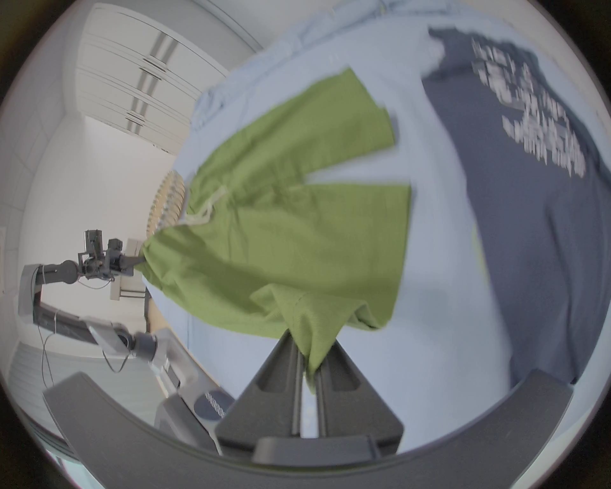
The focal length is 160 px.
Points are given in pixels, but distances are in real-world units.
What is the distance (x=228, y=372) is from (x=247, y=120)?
1.845 feet

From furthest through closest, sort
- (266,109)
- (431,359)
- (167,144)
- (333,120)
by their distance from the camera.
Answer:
(167,144)
(266,109)
(333,120)
(431,359)

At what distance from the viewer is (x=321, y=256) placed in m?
0.161

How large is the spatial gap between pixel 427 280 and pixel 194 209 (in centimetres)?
44.6

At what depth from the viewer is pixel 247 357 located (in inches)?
7.81

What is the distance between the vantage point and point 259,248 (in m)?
0.208

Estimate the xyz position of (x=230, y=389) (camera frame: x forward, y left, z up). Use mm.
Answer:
(204, 123, -241)

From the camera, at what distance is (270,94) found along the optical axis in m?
0.339

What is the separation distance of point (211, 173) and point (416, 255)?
400mm

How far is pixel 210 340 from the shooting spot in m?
0.252

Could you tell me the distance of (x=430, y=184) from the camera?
126mm

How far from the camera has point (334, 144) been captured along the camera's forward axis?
17.7 centimetres

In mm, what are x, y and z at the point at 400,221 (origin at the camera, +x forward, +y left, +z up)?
(133, -85, 20)

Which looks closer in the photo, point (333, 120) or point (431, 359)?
point (431, 359)

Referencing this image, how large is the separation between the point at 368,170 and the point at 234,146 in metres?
0.299

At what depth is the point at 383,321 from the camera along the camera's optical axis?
12.4 centimetres

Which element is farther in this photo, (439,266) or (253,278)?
(253,278)

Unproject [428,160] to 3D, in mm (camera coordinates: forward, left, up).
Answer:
(129, -124, 84)

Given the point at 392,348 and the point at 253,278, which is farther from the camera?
the point at 253,278

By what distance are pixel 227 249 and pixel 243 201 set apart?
0.077 metres

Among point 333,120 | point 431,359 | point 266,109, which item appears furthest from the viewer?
point 266,109

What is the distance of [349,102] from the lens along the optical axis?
18.6 centimetres

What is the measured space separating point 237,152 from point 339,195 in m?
0.247
